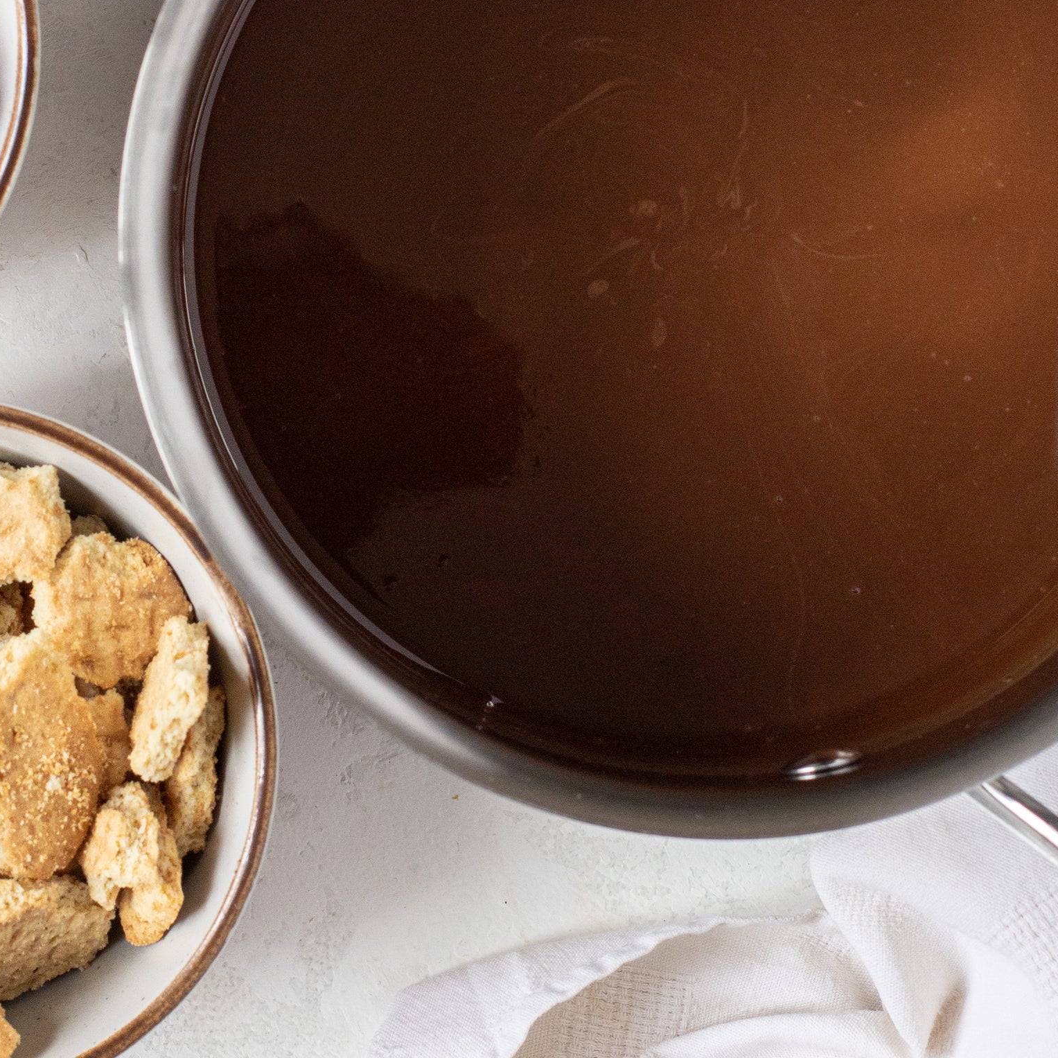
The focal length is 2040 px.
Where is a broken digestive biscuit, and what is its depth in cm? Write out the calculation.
Location: (23, 761)
Opposite edges: (15, 875), (34, 636)
Span in the image = √((34 - 15)² + (875 - 636)²) = 240 px
Real span ≈ 4.0 cm
Depth = focal length × real span / span in the image = 2040 × 4.0 / 240 = 34.0 cm
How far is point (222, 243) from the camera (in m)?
0.31
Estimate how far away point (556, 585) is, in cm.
32.2
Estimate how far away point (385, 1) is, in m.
0.31
